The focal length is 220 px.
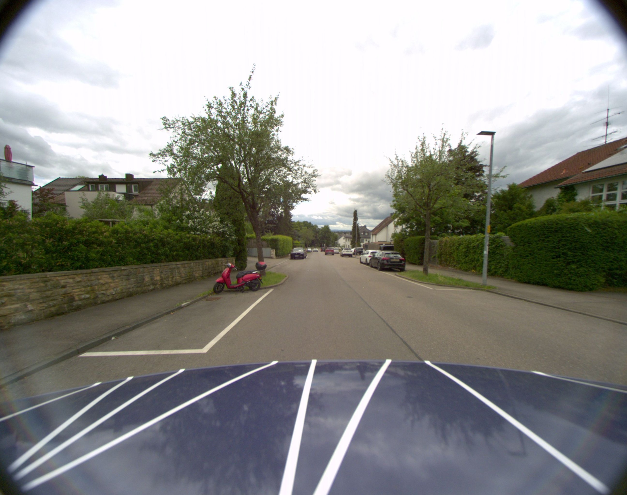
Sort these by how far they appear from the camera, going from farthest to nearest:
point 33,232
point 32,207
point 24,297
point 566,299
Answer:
point 32,207 > point 566,299 > point 33,232 > point 24,297

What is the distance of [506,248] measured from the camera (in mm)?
10953

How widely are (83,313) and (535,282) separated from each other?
1465 cm

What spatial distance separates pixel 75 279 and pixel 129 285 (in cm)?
156

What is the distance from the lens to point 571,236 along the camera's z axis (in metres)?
7.46

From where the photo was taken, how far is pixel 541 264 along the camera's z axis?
27.6ft

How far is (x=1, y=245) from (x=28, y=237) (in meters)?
0.51

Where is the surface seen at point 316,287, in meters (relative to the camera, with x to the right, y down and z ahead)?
(0.08, 1.64, 9.54)

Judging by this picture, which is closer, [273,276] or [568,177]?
[273,276]

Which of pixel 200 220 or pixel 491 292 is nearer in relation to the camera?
pixel 491 292

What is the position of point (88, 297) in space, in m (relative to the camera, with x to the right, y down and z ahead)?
(-5.56, 1.17, 5.42)

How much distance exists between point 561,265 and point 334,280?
29.5 ft

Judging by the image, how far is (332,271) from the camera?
1685 cm

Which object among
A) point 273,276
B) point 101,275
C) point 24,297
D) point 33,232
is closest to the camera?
point 24,297

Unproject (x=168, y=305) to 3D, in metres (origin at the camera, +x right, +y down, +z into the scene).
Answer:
(-4.33, 1.64, 6.53)

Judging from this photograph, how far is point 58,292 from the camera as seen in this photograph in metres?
4.82

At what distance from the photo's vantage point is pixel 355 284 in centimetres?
1086

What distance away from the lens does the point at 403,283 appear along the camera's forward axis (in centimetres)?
1108

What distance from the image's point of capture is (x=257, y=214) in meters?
11.2

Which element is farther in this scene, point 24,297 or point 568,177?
point 568,177

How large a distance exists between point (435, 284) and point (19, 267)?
1284cm

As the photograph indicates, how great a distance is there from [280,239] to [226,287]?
23183 mm

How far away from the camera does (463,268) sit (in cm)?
1403
